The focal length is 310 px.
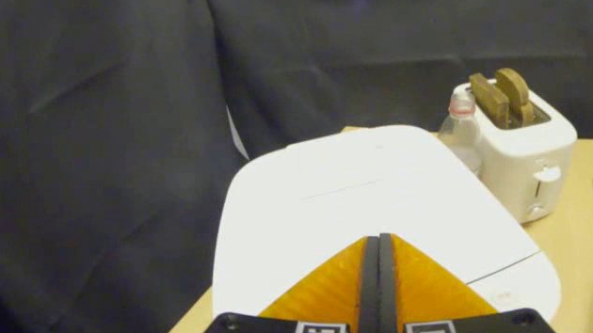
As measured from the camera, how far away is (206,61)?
77.7 cm

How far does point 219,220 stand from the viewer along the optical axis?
0.898 meters

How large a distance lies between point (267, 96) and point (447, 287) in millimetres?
806

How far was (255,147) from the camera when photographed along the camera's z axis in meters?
0.987

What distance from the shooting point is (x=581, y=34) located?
1.175 feet

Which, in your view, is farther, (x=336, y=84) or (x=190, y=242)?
(x=190, y=242)

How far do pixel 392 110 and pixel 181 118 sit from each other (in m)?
0.550

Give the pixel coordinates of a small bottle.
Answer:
[463, 132]

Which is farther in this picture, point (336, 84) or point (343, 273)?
point (336, 84)

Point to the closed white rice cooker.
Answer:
[357, 190]

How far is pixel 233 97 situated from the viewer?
898mm

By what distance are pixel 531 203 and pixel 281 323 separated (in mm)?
406

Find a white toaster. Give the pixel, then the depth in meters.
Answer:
(526, 157), 0.286 meters

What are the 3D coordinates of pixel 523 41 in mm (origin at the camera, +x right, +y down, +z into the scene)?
(472, -287, 446)

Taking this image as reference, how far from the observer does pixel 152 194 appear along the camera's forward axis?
71.3cm

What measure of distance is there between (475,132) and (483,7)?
365 millimetres

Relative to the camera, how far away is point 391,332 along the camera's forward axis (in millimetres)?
77

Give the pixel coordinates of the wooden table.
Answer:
(582, 236)

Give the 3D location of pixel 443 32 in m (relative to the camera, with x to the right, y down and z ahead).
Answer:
(0.305, -0.321, 0.521)

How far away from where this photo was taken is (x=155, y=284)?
716 mm

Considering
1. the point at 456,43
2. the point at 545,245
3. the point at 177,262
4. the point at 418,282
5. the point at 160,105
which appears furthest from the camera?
the point at 177,262
